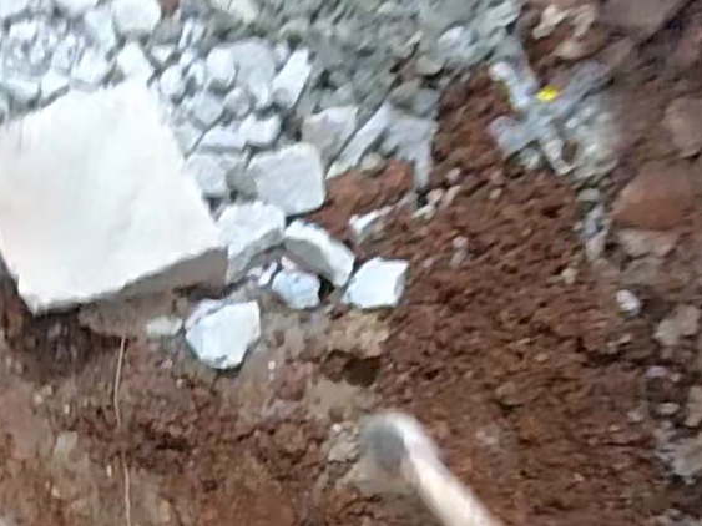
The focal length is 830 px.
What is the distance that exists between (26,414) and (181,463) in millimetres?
176

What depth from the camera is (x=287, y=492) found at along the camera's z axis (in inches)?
34.78

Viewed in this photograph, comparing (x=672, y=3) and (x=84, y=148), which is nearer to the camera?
(x=84, y=148)

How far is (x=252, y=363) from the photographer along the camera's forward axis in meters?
0.901

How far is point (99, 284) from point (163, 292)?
9.0 centimetres

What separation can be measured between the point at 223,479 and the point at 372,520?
0.176 meters

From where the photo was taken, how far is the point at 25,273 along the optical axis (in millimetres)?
776

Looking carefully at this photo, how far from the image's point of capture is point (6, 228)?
77.4 centimetres

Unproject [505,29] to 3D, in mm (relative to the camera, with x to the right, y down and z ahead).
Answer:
(175, -265, 946)

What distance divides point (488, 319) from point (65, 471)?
487 millimetres

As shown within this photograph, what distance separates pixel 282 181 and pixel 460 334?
0.849 ft

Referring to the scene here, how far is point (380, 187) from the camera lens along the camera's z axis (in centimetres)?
91.5

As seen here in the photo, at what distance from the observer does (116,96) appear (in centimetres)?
81.4

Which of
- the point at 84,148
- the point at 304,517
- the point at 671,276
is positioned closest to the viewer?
the point at 84,148

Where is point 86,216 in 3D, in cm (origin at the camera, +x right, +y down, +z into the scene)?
(-25.6, -4.5, 79.4)

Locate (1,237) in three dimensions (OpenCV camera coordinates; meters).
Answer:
(-0.331, -0.024, 0.774)

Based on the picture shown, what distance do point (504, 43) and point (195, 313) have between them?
45.9 cm

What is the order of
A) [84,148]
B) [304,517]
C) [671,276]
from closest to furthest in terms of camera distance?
[84,148]
[304,517]
[671,276]

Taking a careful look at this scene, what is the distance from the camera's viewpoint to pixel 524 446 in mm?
908

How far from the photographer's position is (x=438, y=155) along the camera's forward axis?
3.091 feet

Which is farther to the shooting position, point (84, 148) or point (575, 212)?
point (575, 212)

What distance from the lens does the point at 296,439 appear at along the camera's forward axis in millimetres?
893
